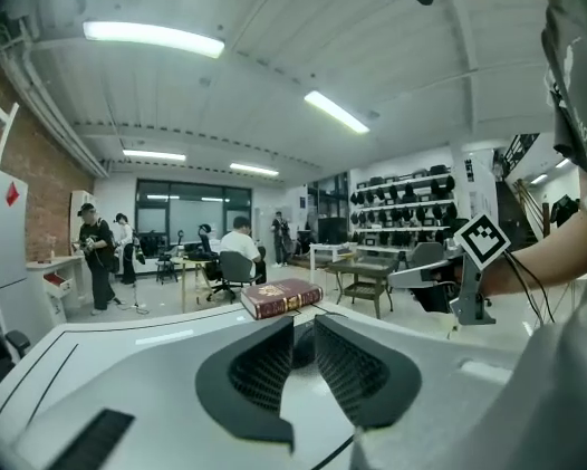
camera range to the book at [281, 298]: 17.7 inches
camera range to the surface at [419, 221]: 96.4 inches
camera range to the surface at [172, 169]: 157.2 inches
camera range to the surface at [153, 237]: 150.9 inches
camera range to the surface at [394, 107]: 76.2 inches
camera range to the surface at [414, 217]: 98.9 inches
